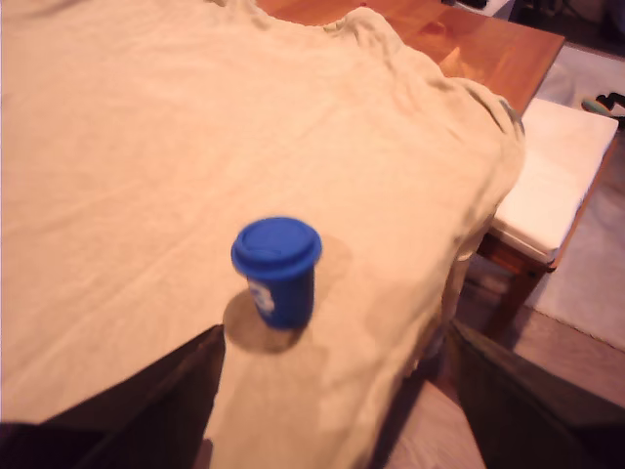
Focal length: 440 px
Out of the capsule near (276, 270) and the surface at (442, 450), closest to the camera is the capsule near (276, 270).
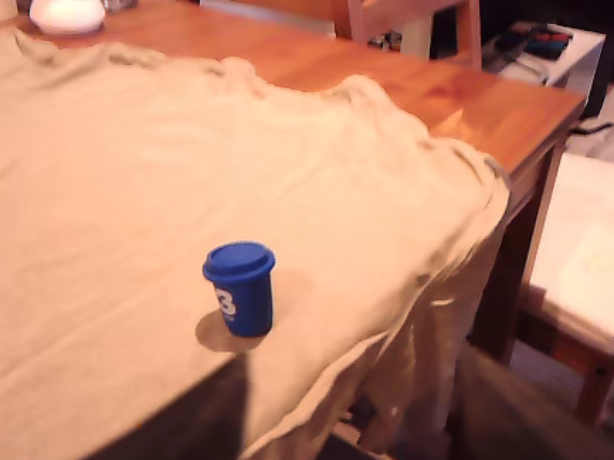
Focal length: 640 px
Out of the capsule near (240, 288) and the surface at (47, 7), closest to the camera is the capsule near (240, 288).
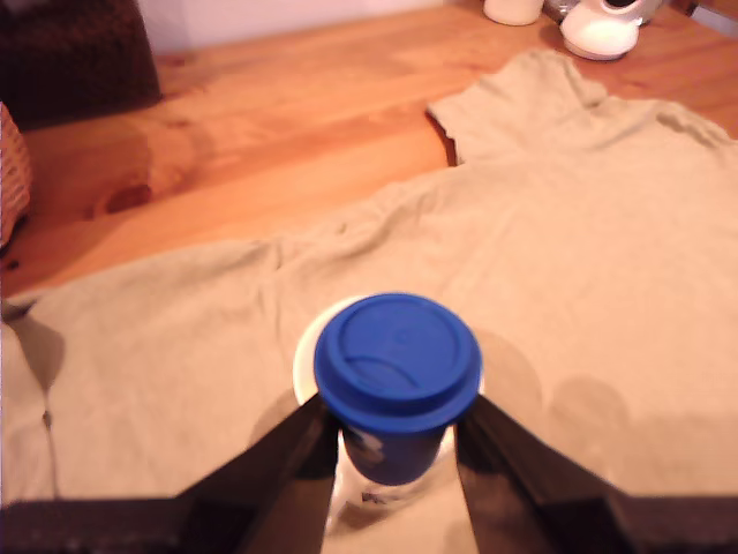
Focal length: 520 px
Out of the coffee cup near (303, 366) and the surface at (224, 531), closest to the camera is the surface at (224, 531).
